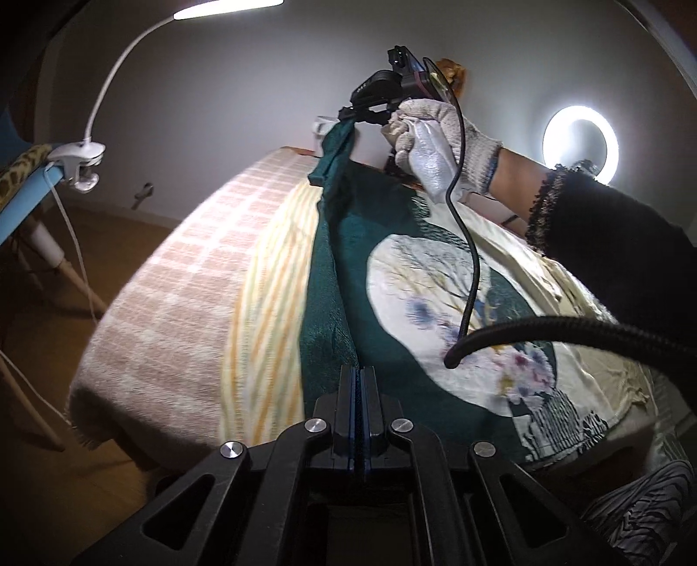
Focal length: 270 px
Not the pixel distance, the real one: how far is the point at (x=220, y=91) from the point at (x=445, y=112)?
around 606 millimeters
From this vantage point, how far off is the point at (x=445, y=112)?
around 230 millimeters
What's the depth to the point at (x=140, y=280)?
around 189 millimeters
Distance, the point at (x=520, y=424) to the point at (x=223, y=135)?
around 842 millimeters
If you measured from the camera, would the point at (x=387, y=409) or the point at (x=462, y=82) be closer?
the point at (x=387, y=409)
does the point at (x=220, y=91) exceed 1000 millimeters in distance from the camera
no
